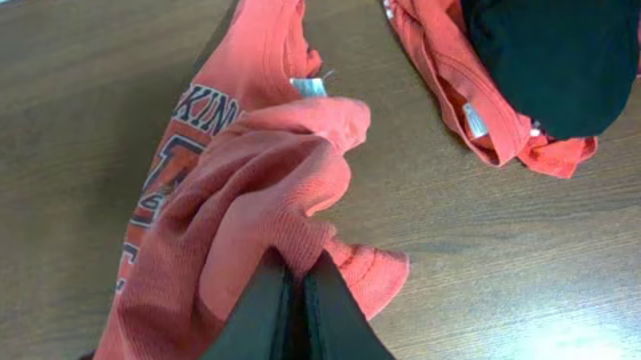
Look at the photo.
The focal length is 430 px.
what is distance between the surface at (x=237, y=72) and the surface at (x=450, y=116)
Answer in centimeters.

Approximately 22.0 cm

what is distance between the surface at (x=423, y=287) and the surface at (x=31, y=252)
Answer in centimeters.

Approximately 41.6 cm

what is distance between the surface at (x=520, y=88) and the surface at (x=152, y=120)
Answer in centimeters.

Approximately 36.9 cm

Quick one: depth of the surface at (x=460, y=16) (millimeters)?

Approximately 416 mm

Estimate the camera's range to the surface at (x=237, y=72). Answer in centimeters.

Approximately 44.4 cm

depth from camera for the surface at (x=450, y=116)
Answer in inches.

Approximately 16.8 in

